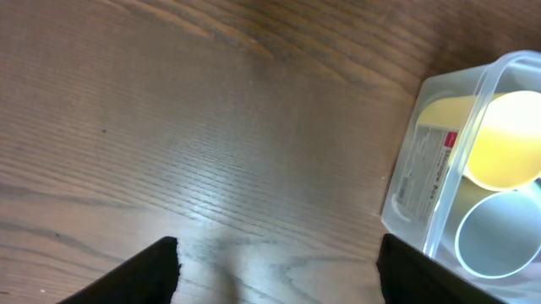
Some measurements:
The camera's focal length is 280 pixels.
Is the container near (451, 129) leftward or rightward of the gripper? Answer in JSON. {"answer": "right"}
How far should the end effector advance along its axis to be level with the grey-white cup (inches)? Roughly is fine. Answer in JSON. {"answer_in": 5}
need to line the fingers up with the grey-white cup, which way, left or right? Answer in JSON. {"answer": "right"}
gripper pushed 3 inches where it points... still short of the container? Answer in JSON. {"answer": true}
